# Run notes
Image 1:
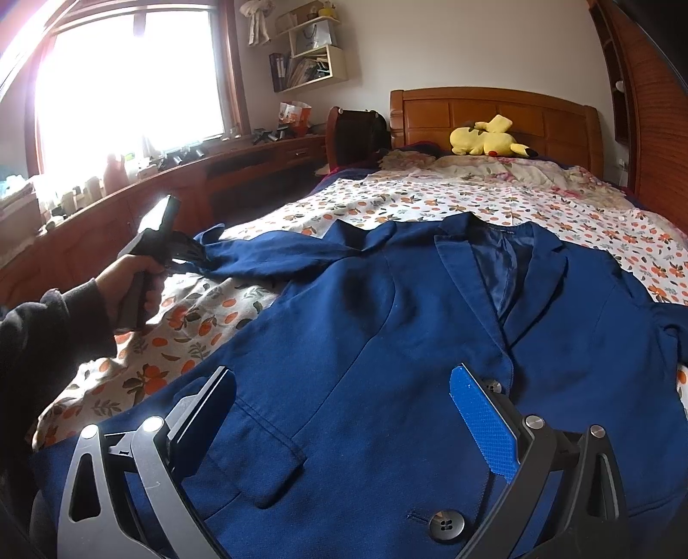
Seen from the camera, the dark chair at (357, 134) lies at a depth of 122.2 centimeters.
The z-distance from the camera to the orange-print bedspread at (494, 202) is 60.6 centimeters.
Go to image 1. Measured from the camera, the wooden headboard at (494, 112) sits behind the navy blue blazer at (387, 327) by 93.4 centimeters.
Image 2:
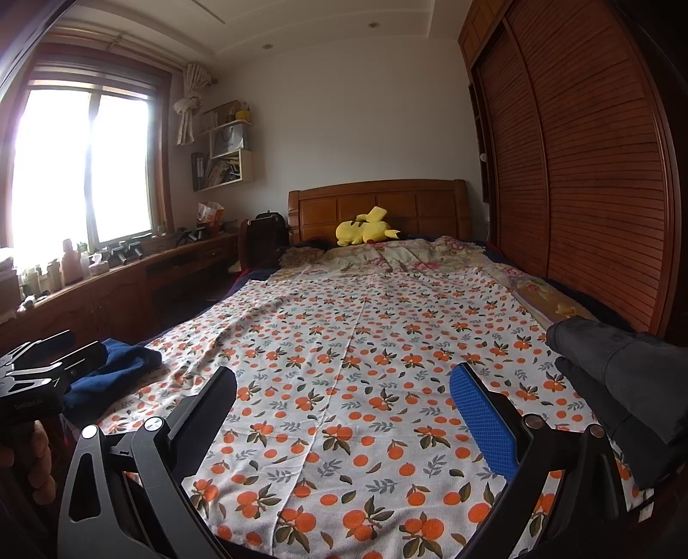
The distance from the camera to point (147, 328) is 116.8 centimeters.
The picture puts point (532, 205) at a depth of 101.8 centimeters.
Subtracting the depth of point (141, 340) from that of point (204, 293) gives 44.4 centimeters.
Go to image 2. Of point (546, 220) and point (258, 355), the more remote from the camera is point (546, 220).
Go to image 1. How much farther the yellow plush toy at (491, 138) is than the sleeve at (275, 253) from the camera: 75.6 centimeters.
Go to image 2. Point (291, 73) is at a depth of 185.6 centimeters.
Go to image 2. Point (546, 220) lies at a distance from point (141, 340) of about 212.3 centimeters.
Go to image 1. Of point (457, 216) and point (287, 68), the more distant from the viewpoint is point (287, 68).
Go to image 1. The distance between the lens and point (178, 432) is 6.3 centimeters.
